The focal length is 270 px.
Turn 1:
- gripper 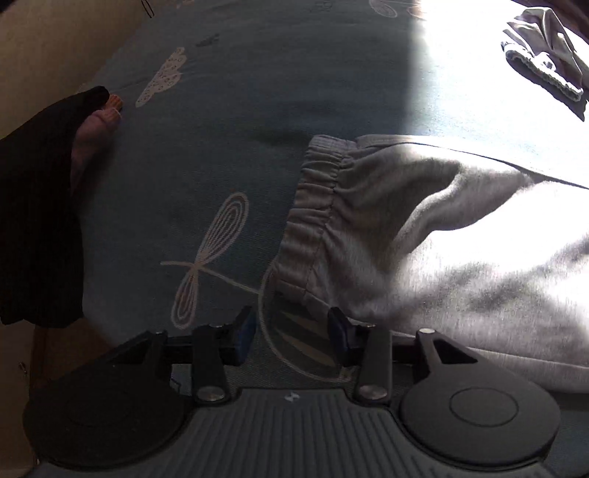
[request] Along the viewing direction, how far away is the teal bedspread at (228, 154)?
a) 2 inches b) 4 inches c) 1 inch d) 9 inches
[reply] d
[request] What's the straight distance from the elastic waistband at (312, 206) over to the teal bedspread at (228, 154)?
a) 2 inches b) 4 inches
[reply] b
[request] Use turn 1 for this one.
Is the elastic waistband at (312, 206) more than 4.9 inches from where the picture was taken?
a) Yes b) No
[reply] a
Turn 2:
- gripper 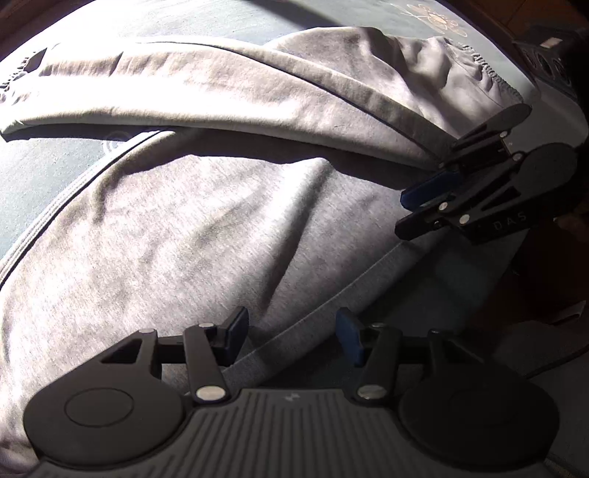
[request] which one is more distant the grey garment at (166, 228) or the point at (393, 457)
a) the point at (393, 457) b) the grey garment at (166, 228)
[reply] b
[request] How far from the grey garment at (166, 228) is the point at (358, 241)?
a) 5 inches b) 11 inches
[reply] a
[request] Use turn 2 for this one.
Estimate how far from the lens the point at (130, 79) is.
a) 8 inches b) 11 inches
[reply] a
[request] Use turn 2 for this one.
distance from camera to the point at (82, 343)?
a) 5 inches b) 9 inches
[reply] a
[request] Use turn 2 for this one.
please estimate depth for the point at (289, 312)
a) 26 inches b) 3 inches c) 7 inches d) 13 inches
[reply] c
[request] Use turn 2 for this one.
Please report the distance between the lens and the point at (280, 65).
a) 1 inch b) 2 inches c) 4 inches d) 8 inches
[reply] d
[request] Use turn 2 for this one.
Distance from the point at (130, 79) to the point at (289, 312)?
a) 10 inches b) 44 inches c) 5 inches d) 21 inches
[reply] a
